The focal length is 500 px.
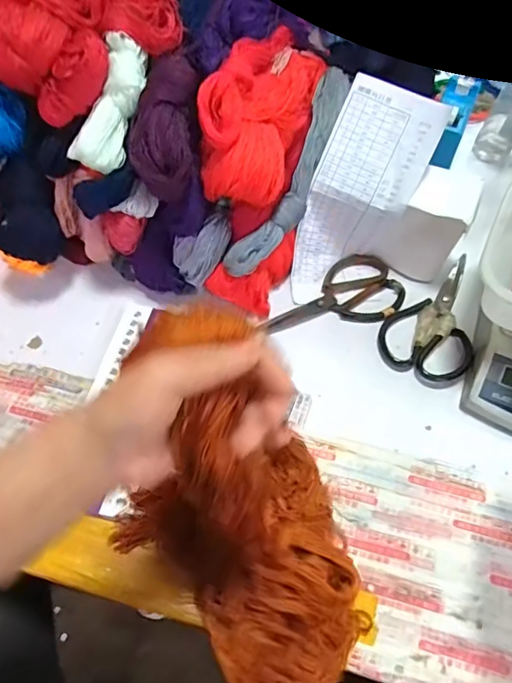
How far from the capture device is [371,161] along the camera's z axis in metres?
0.607

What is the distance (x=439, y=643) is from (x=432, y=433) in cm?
20.6

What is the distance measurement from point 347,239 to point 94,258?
331 mm

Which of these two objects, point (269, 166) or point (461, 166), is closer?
point (269, 166)

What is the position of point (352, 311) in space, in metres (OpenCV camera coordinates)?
(0.123, -0.039, 0.637)

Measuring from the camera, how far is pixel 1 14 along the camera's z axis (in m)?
0.488

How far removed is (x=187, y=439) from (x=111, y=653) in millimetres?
945

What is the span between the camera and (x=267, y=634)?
40.0 cm

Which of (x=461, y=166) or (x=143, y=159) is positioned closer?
(x=143, y=159)

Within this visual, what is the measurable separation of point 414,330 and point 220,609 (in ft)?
1.265

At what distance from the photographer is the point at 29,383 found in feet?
1.851

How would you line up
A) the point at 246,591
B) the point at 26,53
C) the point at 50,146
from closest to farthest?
the point at 246,591, the point at 26,53, the point at 50,146

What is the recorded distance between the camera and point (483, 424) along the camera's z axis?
572 mm

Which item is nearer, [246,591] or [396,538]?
[246,591]

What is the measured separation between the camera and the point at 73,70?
1.588 ft

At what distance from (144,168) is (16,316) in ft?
0.820

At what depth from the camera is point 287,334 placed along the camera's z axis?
1.998 ft

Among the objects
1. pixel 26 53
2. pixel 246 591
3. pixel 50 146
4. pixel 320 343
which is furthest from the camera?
pixel 320 343

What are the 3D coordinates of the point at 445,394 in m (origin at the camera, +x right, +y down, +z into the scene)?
(0.221, 0.062, 0.587)

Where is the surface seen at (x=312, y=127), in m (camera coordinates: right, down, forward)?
(0.067, -0.256, 0.603)

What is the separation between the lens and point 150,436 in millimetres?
274

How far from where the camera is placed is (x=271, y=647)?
1.310 ft

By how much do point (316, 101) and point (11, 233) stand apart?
387 millimetres
